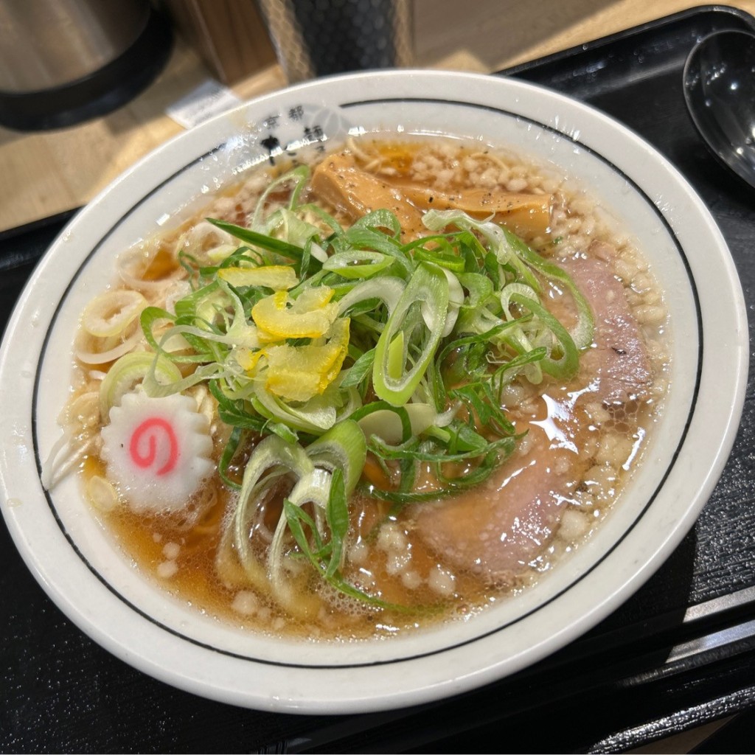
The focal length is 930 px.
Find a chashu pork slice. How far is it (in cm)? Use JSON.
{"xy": [551, 451], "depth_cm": 25.7}
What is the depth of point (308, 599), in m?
0.249
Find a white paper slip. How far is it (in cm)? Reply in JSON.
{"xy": [202, 103], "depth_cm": 41.6}
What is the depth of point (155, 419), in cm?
26.0
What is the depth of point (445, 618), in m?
0.240
